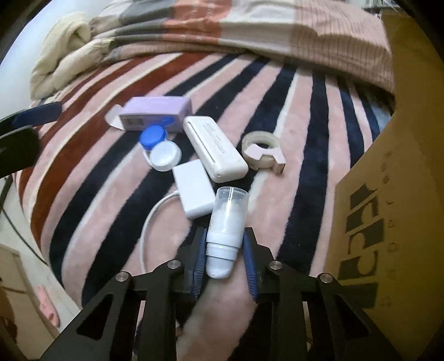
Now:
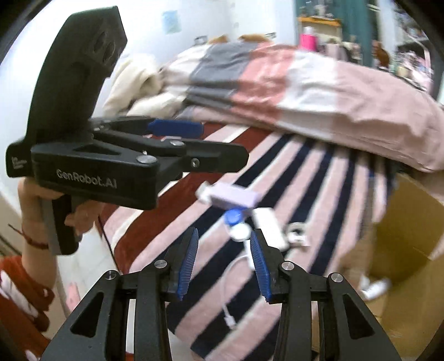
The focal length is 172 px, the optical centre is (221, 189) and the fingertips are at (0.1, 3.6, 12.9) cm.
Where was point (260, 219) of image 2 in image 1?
[196, 131]
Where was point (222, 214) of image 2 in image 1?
[138, 137]
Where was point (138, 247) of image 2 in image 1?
[44, 213]
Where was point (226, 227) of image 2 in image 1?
[145, 154]
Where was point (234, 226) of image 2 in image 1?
[154, 147]
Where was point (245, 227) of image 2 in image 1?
[171, 146]
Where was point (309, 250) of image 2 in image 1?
[286, 174]
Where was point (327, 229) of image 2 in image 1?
[307, 144]
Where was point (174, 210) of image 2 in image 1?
[82, 151]
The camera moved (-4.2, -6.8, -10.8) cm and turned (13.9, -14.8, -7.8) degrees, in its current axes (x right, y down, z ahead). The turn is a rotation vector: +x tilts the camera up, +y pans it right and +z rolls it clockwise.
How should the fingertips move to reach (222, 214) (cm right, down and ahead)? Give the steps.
Same point in image 1: (138, 137)
Lens distortion: too large to triangulate
Depth by eye ≈ 31.6 cm
Right of the camera ≈ 0.0 cm
Down from the camera ≈ 4.6 cm
From the fingertips = (right, down, depth) - fingertips = (0.0, 4.6, 31.6) - (0.1, 3.6, 12.9) = (-0.1, 1.0, 18.7) cm
Would the fingertips close on that exact spot? no
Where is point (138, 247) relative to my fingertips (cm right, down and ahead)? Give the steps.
Same point in image 1: (44, 213)
Lens distortion: too large to triangulate
Depth by eye ≈ 28.3 cm
Right of the camera ≈ -15.7 cm
Down from the camera ≈ 10.9 cm
From the fingertips = (right, down, depth) - fingertips = (-15.7, 10.9, 28.3) - (0.1, 3.6, 12.9) = (-15.8, 7.3, 15.4) cm
Would the fingertips close on that exact spot? no
